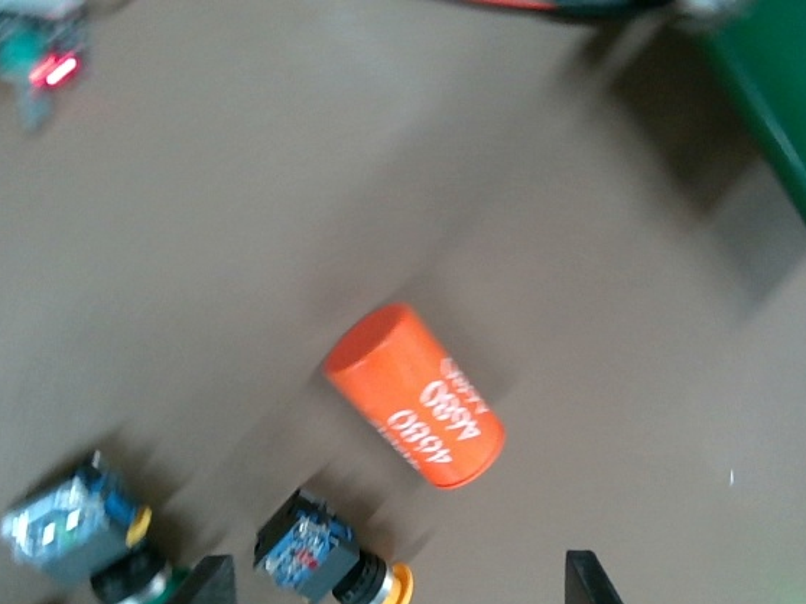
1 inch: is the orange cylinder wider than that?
yes

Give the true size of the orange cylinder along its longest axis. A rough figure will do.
4 inches

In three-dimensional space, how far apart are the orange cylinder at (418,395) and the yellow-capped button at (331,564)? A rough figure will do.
4 inches

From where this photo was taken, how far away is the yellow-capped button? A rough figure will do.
11 inches

